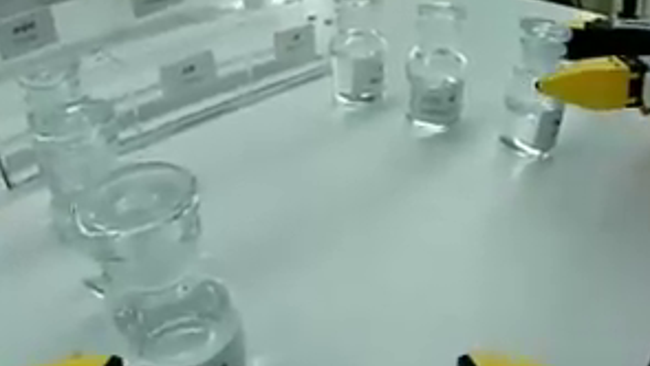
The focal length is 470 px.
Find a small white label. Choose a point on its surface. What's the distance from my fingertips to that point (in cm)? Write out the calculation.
Where the fingertips would meet: pixel (278, 312), depth ≈ 12.4 cm
Small white label: pixel (188, 76), depth ≈ 37.2 cm
Ahead = object depth - fingertip depth = 37.2 - 12.4 = 24.8 cm
Right of the fingertips ≈ -7.8 cm
Down from the fingertips ≈ -9.6 cm
Total distance = sqrt(ahead^2 + right^2 + down^2) = sqrt(24.8^2 + (-7.8)^2 + (-9.6)^2) = 27.7 cm
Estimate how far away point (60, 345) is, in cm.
18.0
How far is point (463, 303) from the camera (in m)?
0.193
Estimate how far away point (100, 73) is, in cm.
33.5
